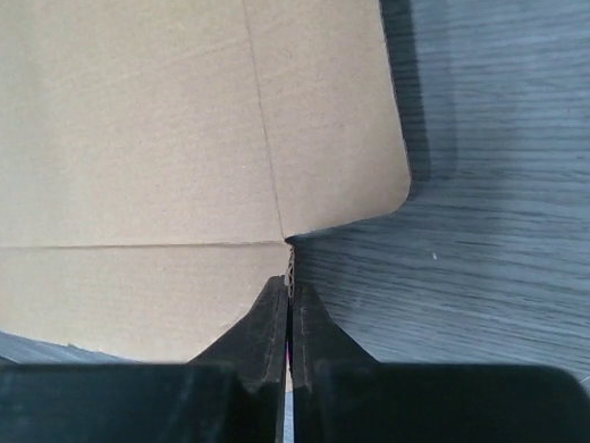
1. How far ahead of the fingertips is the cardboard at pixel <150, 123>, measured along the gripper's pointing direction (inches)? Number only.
3.3
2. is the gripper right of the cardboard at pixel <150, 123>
yes
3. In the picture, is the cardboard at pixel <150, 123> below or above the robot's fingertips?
above
